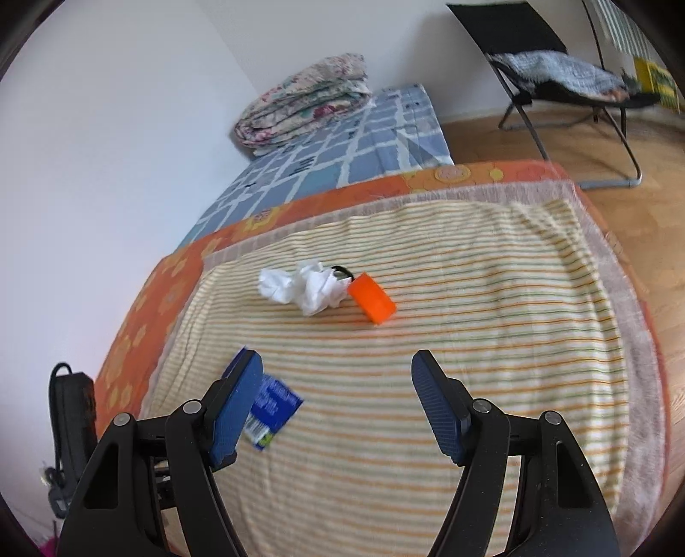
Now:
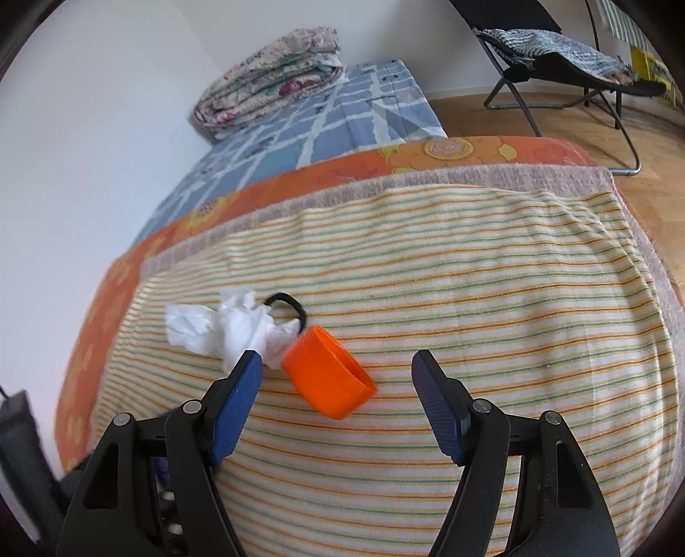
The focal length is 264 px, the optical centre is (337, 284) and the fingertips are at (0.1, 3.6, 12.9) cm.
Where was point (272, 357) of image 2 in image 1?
[334, 300]
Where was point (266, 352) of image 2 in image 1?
[331, 295]
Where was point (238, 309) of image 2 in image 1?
[313, 271]
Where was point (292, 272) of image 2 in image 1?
[343, 255]
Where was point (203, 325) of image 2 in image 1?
[287, 282]
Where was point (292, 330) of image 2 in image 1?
[347, 283]
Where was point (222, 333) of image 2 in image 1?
[303, 286]
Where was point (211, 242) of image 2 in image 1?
[276, 239]
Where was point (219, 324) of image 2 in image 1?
[301, 279]
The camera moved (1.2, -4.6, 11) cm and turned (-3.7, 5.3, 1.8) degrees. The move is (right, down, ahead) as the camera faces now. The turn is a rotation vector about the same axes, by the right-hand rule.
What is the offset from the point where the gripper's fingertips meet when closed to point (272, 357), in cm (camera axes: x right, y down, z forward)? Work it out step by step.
Same point in image 1: (334, 300)
Lens distortion: small
Corrected for the turn = (334, 300) rotated by (3.7, -5.3, -1.8) degrees = (310, 283)
Parallax in y = 283 - 357 = -74 px
Pixels from centre = 283 - 284 = -1 px
Depth = (focal length * move down - pixels from centre * move ahead) / parallax = (264 * (-4.6) - (-1) * 11) / (-74) = (-1214.4 - (-11)) / (-74) = -1203.4 / (-74) = 16.3 cm
Right of the camera: about -4.1 cm
Down from the camera: about 4.7 cm
From the fingertips = (right, down, depth) - fingertips = (-4.1, 4.7, 16.3) - (0.1, 3.6, 12.9) = (-4.2, 1.1, 3.4) cm
Is that point where the fingertips would close? no
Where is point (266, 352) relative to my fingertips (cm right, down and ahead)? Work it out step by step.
Same point in image 1: (331, 295)
Lens distortion: small
Corrected for the turn = (331, 295) rotated by (3.7, -5.3, -1.8) degrees = (307, 279)
Parallax in y = 279 - 352 = -73 px
Pixels from centre = 279 - 284 = -5 px
Depth = (focal length * move down - pixels from centre * move ahead) / parallax = (264 * (-4.6) - (-5) * 11) / (-73) = (-1214.4 - (-55)) / (-73) = -1159.4 / (-73) = 15.9 cm
Right of the camera: about -4.5 cm
Down from the camera: about 4.3 cm
From the fingertips = (right, down, depth) - fingertips = (-4.5, 4.3, 15.9) - (0.1, 3.6, 12.9) = (-4.6, 0.7, 3.0) cm
Is that point where the fingertips would close? no
